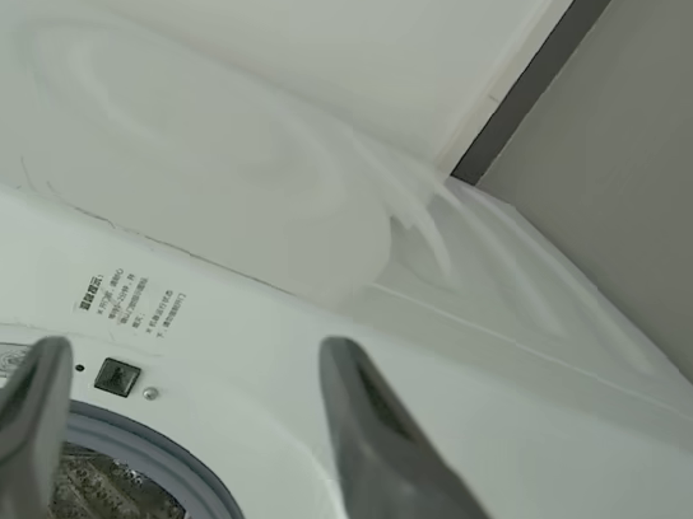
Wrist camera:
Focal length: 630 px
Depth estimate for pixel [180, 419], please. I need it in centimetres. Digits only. 37.2
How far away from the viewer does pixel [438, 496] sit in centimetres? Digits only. 8.2
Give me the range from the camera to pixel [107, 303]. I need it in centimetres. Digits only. 29.8
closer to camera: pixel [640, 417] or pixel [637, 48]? pixel [640, 417]
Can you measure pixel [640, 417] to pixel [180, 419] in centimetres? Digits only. 30.1
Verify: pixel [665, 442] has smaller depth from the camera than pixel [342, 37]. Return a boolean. true
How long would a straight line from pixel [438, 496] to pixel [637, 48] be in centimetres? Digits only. 87.9
